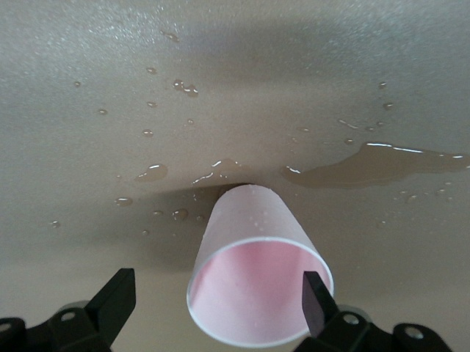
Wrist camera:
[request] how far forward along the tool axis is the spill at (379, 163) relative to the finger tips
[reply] approx. 5.7 cm
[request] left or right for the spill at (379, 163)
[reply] right
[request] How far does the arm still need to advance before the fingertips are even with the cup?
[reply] approx. 1.8 cm
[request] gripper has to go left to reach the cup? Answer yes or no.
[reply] no
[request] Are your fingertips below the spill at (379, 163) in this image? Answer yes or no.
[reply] yes
